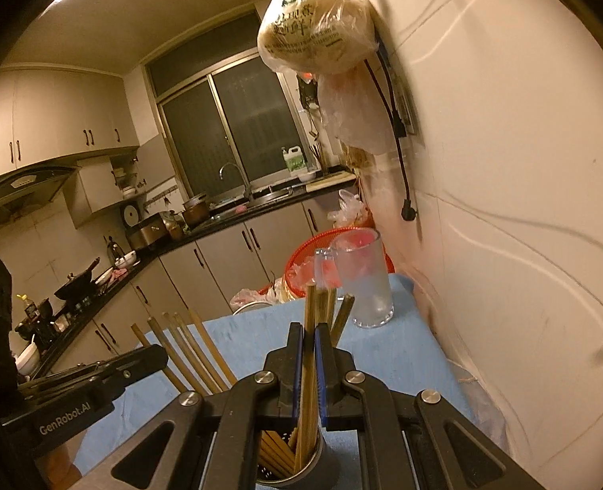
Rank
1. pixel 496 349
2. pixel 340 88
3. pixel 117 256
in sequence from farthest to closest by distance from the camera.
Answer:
pixel 117 256 → pixel 340 88 → pixel 496 349

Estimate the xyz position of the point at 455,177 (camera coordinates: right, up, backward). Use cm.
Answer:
(24.0, 11.2, -31.9)

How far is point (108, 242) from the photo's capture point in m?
1.559

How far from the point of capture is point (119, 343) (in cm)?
96.2

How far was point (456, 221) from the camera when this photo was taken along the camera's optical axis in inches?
14.13

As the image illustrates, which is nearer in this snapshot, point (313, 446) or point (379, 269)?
point (313, 446)

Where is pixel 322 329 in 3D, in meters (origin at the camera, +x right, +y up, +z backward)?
(0.010, -0.041, -0.114)

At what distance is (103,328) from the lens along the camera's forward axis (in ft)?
2.917

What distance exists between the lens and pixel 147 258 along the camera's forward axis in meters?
1.438

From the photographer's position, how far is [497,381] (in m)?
0.260

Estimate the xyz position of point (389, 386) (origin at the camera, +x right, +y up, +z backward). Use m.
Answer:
(0.114, -0.181, -0.263)

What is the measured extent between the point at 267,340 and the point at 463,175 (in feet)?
1.428

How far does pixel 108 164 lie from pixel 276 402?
84.54 inches

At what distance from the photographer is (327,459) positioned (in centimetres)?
16.0

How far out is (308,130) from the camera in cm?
168.9

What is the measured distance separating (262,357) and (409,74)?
1.831 feet

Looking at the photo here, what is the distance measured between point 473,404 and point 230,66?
7.920 ft

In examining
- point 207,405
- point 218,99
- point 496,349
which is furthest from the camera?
point 218,99

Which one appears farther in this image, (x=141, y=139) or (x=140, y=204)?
(x=140, y=204)

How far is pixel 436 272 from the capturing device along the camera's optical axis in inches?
20.00

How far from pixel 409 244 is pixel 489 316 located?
40.5 cm

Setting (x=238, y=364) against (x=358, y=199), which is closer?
(x=238, y=364)

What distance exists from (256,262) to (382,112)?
48.45 inches
